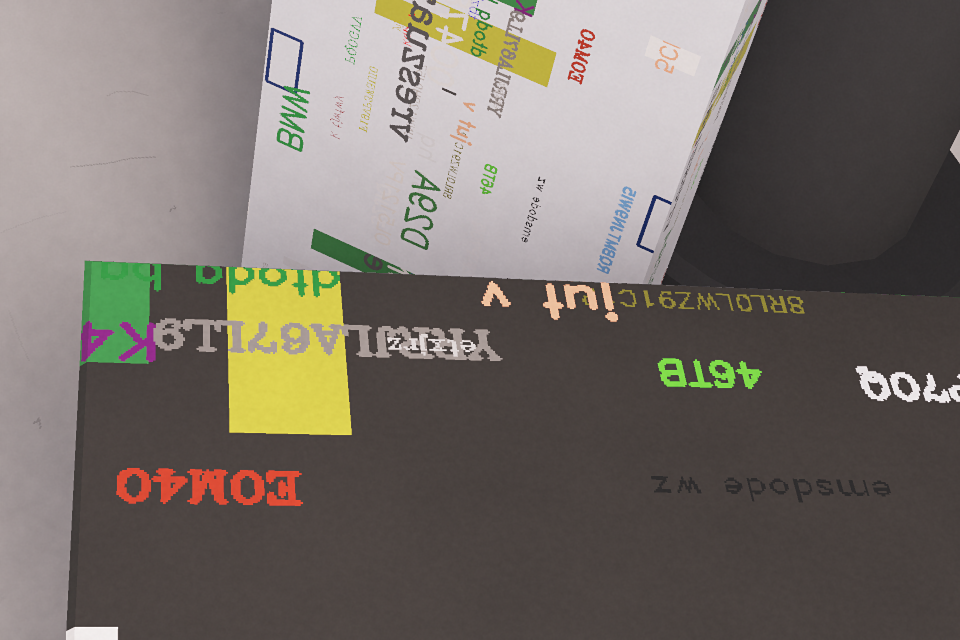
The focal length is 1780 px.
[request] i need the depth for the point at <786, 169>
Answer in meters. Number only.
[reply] 0.449
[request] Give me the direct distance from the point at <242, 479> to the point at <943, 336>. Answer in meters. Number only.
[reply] 0.088
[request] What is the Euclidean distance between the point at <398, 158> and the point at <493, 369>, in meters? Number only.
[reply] 0.171
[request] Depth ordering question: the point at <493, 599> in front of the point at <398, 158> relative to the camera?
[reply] Yes.
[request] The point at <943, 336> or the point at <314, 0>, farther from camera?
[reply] point at <314, 0>
